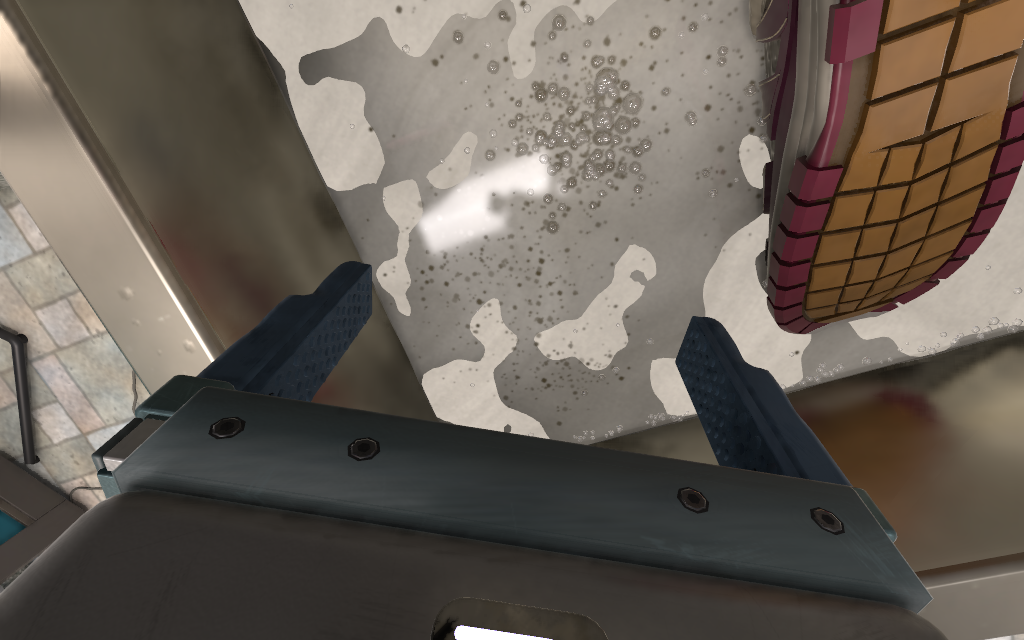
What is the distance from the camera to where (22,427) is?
1.266 metres

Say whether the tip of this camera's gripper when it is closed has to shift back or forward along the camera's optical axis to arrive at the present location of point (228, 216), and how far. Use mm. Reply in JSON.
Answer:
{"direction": "forward", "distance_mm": 67}

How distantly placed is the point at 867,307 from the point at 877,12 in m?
0.203

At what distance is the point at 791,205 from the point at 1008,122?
0.317 ft

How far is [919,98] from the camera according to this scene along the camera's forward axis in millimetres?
211

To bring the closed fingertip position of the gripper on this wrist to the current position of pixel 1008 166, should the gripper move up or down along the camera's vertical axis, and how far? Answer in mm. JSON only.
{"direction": "up", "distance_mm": 77}

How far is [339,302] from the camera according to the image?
0.439 feet

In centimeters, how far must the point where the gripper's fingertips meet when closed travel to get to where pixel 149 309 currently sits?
16.0

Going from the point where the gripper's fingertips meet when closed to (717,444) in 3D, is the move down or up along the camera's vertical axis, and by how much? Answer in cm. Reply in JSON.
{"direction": "down", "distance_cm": 3.6}

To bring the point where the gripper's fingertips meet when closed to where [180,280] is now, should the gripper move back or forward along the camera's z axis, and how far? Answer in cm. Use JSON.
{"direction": "forward", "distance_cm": 2.9}

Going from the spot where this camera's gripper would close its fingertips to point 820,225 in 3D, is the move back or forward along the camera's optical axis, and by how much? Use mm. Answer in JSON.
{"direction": "forward", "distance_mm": 93}

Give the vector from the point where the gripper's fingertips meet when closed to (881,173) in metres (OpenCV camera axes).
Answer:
(0.185, -0.074, 0.075)

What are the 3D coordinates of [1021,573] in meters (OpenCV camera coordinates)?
(0.219, 0.109, 0.199)

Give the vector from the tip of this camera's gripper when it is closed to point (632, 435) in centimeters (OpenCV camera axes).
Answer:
(9.3, 9.7, 21.6)

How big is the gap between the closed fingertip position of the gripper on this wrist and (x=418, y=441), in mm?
96

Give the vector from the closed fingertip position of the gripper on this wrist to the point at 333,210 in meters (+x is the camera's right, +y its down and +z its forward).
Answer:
(-0.135, -0.077, 0.171)

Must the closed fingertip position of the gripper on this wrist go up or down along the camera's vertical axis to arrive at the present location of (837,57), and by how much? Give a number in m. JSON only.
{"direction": "up", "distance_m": 0.110}

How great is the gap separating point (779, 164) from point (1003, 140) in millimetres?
98

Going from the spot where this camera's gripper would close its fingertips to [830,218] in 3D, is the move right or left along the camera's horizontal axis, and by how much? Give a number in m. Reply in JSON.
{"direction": "right", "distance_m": 0.169}

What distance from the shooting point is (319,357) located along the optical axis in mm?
125
